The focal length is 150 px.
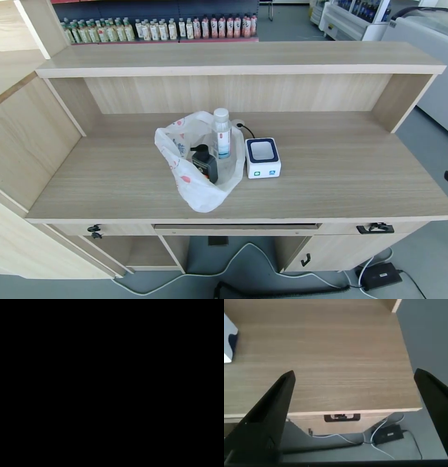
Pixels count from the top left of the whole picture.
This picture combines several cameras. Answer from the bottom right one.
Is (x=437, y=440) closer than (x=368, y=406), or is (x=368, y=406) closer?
(x=368, y=406)

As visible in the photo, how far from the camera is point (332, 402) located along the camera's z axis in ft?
1.21

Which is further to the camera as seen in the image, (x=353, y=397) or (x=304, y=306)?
(x=304, y=306)

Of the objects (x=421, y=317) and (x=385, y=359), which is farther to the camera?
(x=421, y=317)

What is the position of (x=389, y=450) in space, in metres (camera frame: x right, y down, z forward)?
(0.388, 0.490, 1.091)

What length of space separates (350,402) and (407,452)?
3.236 feet

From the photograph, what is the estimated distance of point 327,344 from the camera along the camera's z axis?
1.446 feet

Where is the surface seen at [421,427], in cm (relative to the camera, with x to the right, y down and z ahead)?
(69.0, 36.3, 118.9)

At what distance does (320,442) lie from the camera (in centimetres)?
103.9

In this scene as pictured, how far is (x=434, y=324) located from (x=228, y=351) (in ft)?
5.82

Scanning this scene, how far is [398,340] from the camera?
466mm

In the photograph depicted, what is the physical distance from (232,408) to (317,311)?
0.37 m

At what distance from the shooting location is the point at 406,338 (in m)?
1.40

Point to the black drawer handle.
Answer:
(341, 417)

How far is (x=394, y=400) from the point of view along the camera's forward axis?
0.38 m

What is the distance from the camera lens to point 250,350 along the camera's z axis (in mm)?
414

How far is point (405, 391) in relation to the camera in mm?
393

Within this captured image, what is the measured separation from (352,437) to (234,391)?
0.90 m
